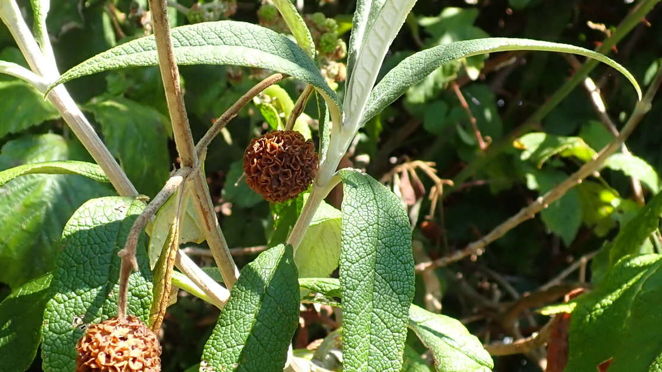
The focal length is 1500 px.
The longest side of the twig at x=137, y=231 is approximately 3.3 centimeters.
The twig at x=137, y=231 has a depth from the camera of 31.3 centimeters.
